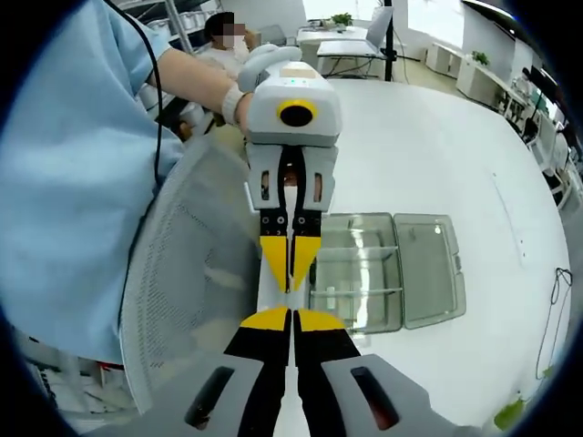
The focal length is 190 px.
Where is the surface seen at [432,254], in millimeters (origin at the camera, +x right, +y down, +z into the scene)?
(204, 46, 226)

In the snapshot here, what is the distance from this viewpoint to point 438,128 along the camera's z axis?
1.238ft

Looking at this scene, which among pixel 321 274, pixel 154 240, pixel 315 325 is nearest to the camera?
pixel 315 325

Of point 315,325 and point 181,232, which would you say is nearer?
point 315,325

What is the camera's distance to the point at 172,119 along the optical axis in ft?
4.545

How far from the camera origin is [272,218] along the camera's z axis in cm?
15.0

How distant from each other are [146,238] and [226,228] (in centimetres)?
14.3

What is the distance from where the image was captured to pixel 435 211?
0.278 meters

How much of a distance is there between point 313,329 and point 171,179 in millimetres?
238

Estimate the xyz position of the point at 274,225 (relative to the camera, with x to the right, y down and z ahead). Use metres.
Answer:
(-0.014, 0.002, 0.149)

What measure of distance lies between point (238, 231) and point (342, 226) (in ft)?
0.574

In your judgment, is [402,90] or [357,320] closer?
[357,320]

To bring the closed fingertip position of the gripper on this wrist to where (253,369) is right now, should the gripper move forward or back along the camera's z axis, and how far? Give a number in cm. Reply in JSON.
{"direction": "back", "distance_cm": 7.5}

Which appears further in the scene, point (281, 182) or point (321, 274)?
point (321, 274)

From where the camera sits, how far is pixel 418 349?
0.616 ft

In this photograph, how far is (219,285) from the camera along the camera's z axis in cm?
28.7

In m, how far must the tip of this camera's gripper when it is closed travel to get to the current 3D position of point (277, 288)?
0.150

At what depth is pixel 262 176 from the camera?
15.7cm

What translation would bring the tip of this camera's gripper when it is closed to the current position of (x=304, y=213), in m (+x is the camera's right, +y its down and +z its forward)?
(0.006, -0.069, 0.026)

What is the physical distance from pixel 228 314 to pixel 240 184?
22.1 centimetres

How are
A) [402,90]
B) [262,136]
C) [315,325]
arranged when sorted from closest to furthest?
1. [315,325]
2. [262,136]
3. [402,90]

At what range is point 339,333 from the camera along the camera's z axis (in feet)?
0.251

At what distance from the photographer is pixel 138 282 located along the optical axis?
0.529ft

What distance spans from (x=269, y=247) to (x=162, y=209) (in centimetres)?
15.8

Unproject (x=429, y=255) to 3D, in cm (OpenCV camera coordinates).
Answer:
(19.8, 4.7, 22.6)

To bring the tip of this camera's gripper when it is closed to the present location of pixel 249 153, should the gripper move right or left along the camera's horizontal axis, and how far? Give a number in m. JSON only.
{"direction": "left", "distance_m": 0.042}

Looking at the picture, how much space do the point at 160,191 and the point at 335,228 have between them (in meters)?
0.253
